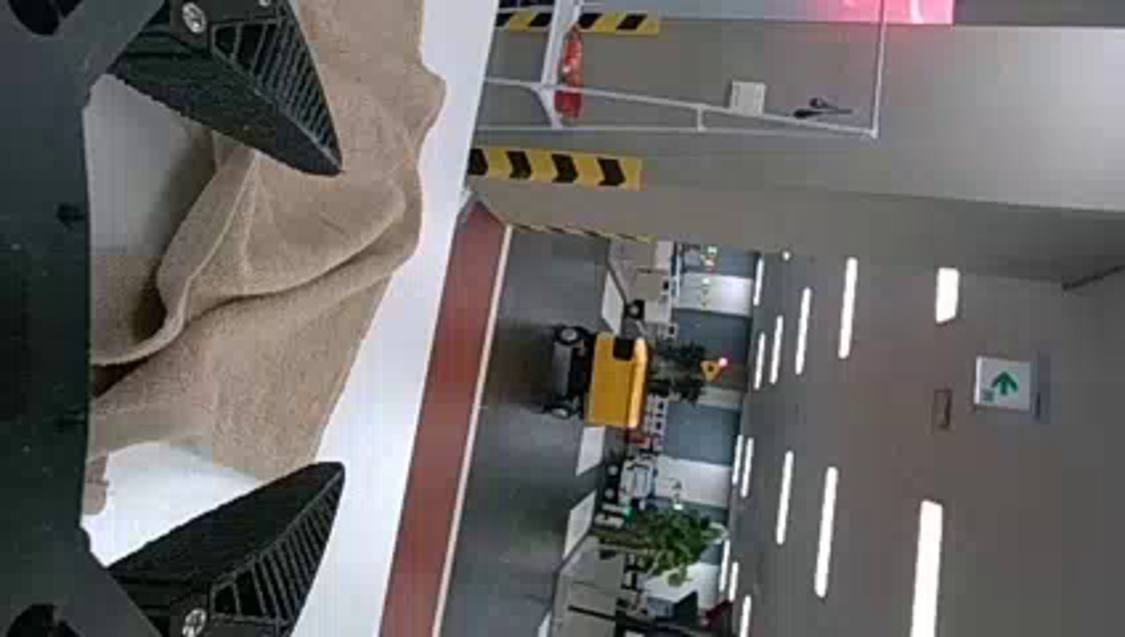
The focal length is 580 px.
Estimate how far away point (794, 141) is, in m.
2.120
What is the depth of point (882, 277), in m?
5.326
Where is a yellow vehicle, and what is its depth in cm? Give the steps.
Pixel: (598, 378)
Opposite edges: (593, 422), (603, 332)
Size in pixels = √((603 - 593)² + (422 - 332)²) = 91 px
Real size ≈ 72.1 cm
Depth = focal length × real size / size in pixels = 580 × 72.1 / 91 = 459.5 cm
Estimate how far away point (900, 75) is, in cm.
208.6
